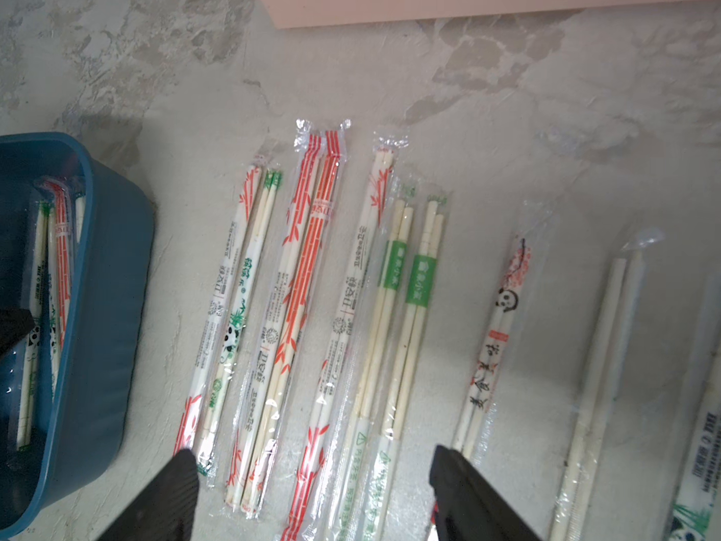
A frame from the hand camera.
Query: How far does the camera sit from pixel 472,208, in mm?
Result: Estimated at 214 mm.
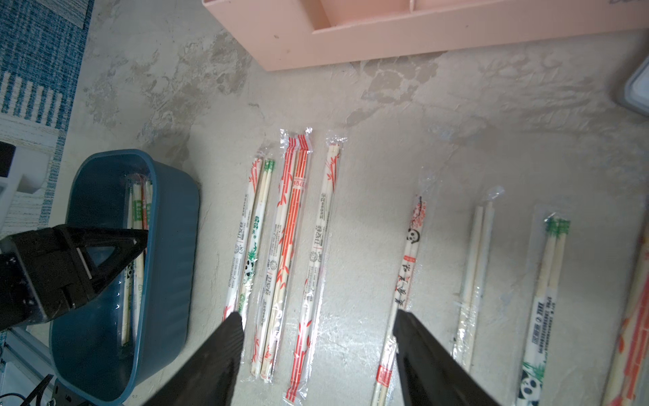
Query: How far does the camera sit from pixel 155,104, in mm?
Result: Estimated at 354 mm.
